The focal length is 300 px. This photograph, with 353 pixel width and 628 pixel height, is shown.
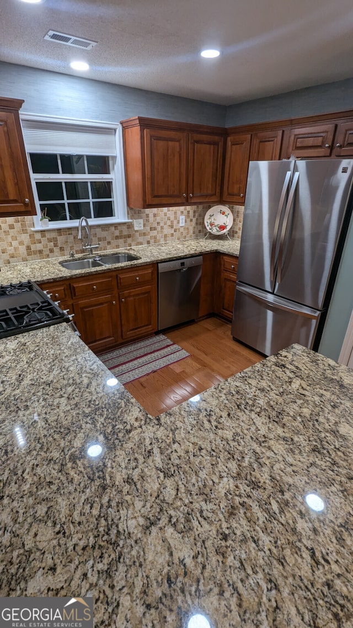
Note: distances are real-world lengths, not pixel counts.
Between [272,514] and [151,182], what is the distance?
301 centimetres

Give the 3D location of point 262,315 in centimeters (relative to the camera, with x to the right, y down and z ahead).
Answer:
(84, 1, 293)

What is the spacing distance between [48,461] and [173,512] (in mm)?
366

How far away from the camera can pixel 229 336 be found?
11.2 ft

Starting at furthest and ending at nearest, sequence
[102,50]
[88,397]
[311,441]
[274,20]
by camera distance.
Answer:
[102,50] → [274,20] → [88,397] → [311,441]

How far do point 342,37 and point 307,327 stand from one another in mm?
1945

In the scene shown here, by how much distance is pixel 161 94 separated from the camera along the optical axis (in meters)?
3.14

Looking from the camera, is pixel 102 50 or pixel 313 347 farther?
pixel 313 347

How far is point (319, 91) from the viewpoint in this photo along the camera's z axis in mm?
2783

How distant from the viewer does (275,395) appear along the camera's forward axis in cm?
106

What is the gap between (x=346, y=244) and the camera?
2215 mm

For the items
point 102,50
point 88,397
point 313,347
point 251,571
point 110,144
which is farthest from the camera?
point 110,144

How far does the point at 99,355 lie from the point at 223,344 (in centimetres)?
130

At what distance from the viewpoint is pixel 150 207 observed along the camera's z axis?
315 cm

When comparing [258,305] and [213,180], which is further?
[213,180]

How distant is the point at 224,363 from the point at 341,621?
244 centimetres

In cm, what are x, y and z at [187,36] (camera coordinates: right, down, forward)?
(7, -168, 182)

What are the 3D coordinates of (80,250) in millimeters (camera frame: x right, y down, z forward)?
(-1001, -660, 3156)

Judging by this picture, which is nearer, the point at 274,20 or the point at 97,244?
the point at 274,20

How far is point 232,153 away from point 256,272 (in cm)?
152

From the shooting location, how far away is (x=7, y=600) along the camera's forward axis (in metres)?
0.54

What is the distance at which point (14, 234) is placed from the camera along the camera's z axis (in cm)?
273

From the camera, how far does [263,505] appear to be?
27.5 inches
